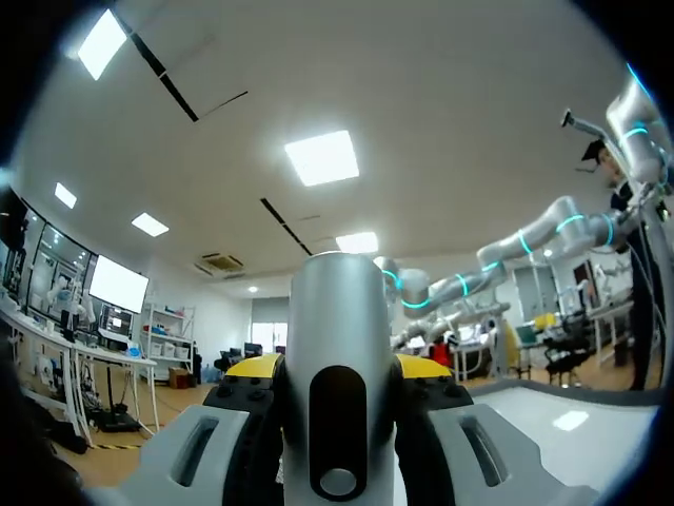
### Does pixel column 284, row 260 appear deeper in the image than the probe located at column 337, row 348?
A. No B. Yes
B. Yes

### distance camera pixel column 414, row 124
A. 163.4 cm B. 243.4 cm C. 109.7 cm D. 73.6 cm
A. 163.4 cm

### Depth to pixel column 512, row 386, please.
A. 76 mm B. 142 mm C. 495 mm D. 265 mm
C. 495 mm

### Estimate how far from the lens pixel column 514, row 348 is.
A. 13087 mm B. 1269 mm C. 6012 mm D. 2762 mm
D. 2762 mm

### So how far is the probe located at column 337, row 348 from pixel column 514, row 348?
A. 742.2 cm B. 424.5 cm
B. 424.5 cm

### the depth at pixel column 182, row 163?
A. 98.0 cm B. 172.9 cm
B. 172.9 cm

